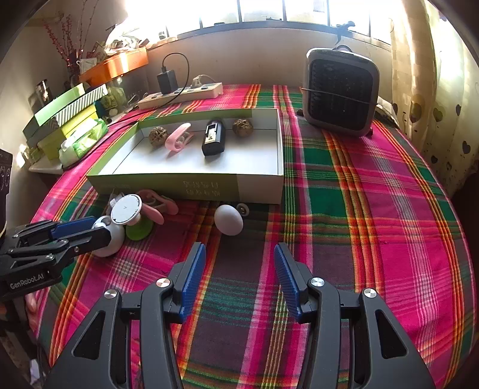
Question: Wedging a spacer between the small grey heater at pixel 340,81 and the brown wicker ball at pixel 243,129, should it be placed just right or left of the brown wicker ball at pixel 243,129 in the image?
(1) left
(2) right
Answer: 2

Question: Would the small grey heater at pixel 340,81 have to shift left in the image to move horizontally toward the white egg at pixel 228,220?
(1) yes
(2) no
Answer: 1

